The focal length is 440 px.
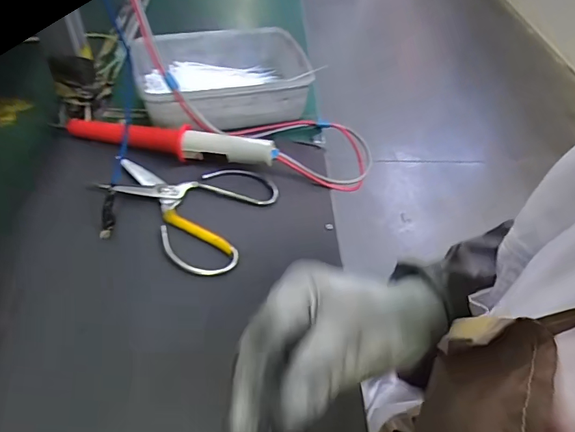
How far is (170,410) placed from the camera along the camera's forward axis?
339 millimetres

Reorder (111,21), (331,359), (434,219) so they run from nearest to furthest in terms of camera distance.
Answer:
(331,359)
(111,21)
(434,219)

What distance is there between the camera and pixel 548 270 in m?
0.220

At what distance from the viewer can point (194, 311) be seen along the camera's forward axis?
0.400 m

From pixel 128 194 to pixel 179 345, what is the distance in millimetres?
189

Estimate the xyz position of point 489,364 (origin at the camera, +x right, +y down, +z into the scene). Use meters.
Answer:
(0.093, 0.068, 0.201)

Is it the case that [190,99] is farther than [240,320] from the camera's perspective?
Yes

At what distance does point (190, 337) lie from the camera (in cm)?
38.6

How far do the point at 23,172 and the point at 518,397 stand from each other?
56.9cm

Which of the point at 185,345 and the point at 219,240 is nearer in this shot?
the point at 185,345

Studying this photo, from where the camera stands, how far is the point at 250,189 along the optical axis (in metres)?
0.507

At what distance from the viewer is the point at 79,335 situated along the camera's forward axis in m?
0.392

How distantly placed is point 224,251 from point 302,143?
0.201 m

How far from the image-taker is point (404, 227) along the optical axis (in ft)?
4.730

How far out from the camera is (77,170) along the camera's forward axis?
52.0 cm

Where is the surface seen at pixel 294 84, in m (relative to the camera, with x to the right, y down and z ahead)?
(0.009, -0.168, 0.559)

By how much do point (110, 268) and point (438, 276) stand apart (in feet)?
1.003

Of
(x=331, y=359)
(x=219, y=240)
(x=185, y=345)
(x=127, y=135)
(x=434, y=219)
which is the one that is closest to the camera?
(x=331, y=359)

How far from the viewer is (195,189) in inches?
19.69

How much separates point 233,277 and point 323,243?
10.7cm

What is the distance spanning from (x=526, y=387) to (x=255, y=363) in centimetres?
11.5

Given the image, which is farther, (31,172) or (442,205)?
(442,205)

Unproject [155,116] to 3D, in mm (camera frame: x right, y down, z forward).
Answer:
(-162, -123, 539)
